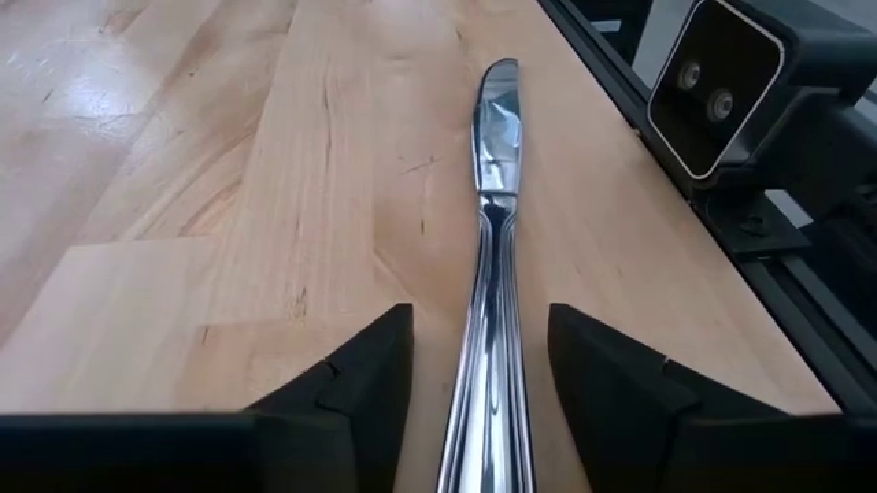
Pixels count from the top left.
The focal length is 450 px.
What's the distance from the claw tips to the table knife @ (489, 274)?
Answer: ~17 millimetres.
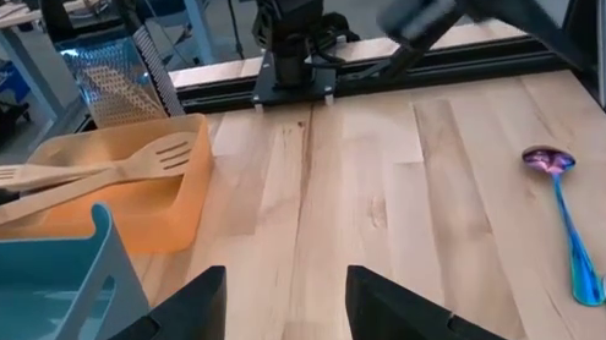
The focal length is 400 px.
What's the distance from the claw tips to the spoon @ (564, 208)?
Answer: ~375 millimetres.
